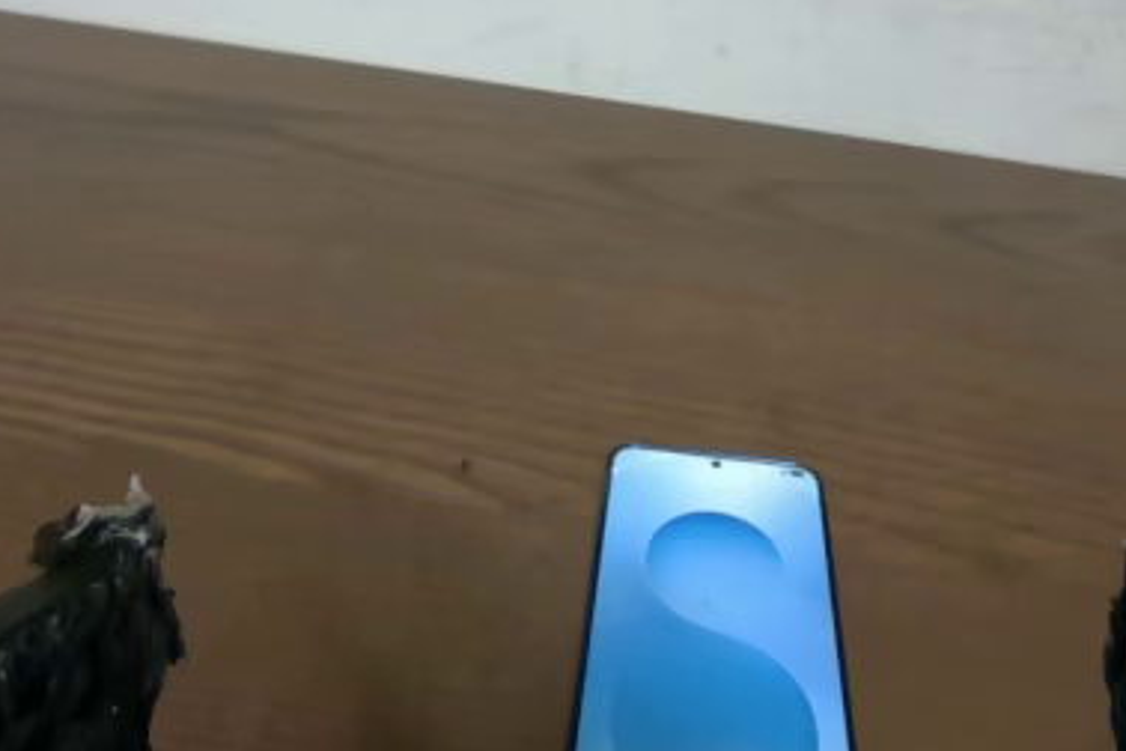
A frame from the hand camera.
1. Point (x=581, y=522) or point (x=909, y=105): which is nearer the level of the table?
point (x=581, y=522)
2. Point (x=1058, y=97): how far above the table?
approx. 0.044 meters
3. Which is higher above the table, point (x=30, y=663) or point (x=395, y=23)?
point (x=30, y=663)
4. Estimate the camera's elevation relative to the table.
approx. 0.244 meters
